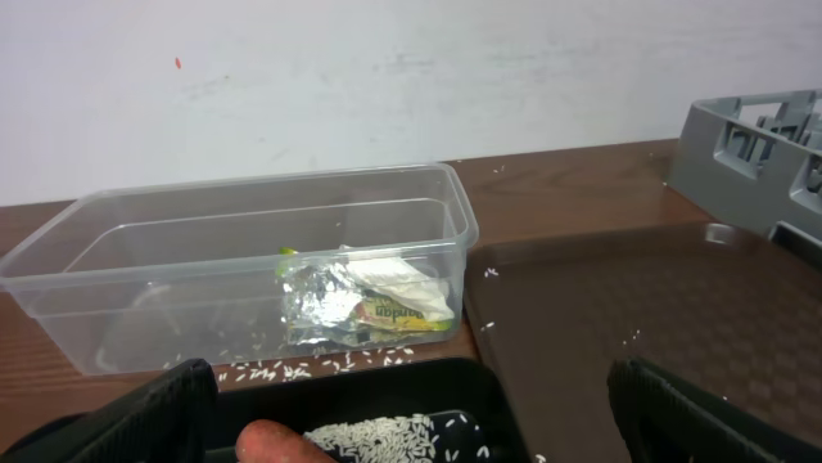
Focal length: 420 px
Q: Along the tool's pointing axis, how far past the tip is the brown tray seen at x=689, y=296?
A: Approx. 8.6 inches.
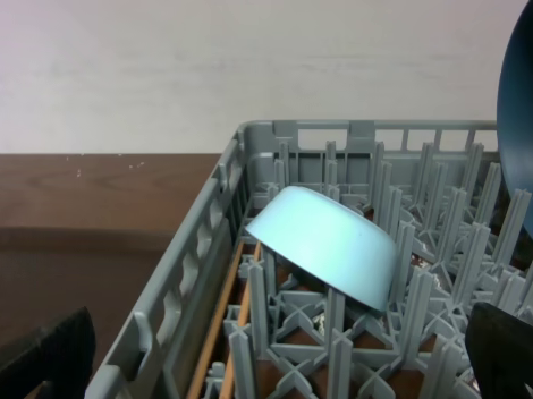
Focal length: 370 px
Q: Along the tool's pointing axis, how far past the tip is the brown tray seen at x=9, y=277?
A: Approx. 9.0 inches.
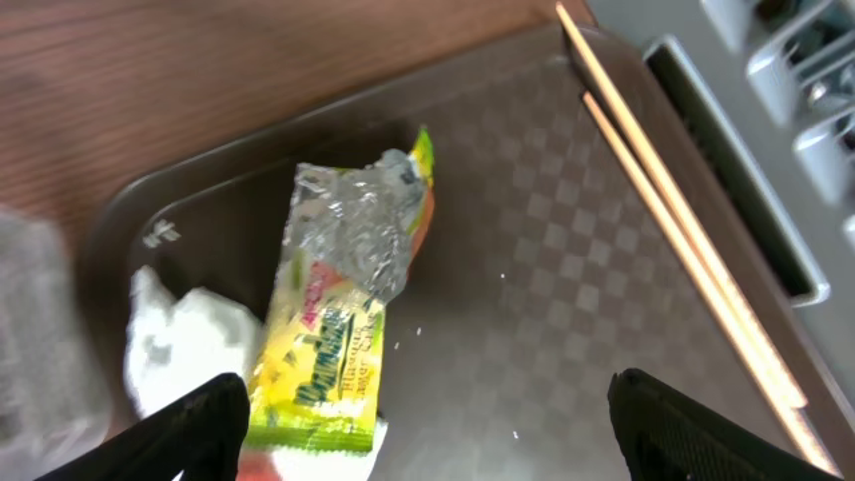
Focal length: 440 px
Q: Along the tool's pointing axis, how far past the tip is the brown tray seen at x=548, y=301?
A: Approx. 4.3 inches.
